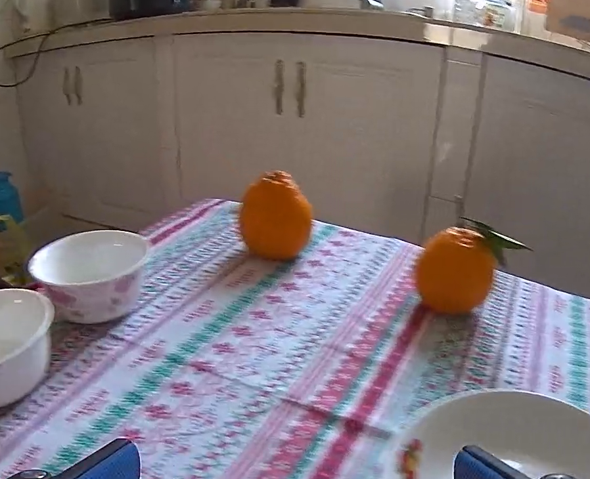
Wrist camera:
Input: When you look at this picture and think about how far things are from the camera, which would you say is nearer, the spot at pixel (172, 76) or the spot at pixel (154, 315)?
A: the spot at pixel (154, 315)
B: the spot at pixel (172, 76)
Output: A: the spot at pixel (154, 315)
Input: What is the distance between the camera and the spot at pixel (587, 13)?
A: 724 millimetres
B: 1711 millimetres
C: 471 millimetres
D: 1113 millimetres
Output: D: 1113 millimetres
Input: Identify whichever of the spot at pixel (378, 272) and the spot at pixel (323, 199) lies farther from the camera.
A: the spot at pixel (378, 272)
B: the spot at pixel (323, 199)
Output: B: the spot at pixel (323, 199)
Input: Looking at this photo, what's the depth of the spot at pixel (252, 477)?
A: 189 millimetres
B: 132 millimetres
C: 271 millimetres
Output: C: 271 millimetres
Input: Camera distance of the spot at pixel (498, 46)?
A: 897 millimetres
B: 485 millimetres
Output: A: 897 millimetres
